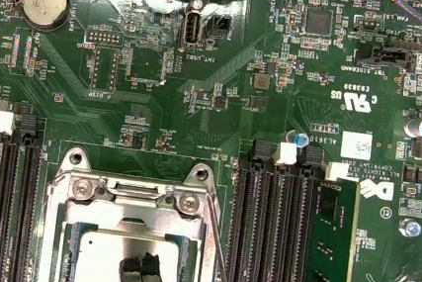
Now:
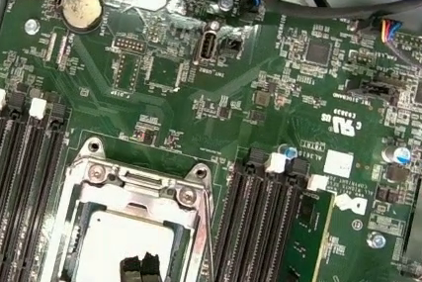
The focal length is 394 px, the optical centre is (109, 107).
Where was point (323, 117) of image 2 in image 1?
[333, 94]
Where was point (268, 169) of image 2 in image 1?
[278, 162]
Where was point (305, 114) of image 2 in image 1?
[312, 93]
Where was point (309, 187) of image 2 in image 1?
[328, 177]
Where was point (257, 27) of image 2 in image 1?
[246, 1]
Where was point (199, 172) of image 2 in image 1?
[199, 174]
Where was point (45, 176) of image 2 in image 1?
[25, 199]
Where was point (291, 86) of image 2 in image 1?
[292, 64]
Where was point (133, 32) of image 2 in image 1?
[107, 23]
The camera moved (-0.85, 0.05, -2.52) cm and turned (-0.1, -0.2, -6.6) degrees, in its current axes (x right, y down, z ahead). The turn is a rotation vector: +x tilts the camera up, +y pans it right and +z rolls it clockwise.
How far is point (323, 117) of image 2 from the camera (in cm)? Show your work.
Match in image 1: (333, 94)
Lens distortion: small
Corrected for the turn = (333, 94) rotated by (0.1, 0.2, 6.6) degrees = (335, 119)
Disparity in x = 335 - 323 = 12 px
Pixels from centre = 335 - 109 = 226 px
Depth = (focal length * move right - pixels from centre * move ahead) / disparity = (394 * (-0.85) - 226 * (-2.52)) / 12 = (-334.9 - (-569.52)) / 12 = 234.62 / 12 = 19.6 cm
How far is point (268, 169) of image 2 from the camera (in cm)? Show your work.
Match in image 1: (278, 162)
Lens distortion: small
Corrected for the turn = (278, 162) rotated by (0.1, 0.2, 6.6) degrees = (272, 181)
Disparity in y = 181 - 169 = 12 px
Pixels from centre = 181 - 107 = 74 px
Depth = (focal length * move down - pixels from centre * move ahead) / disparity = (394 * 0.05 - 74 * (-2.52)) / 12 = (19.7 - (-186.48)) / 12 = 206.18 / 12 = 17.2 cm
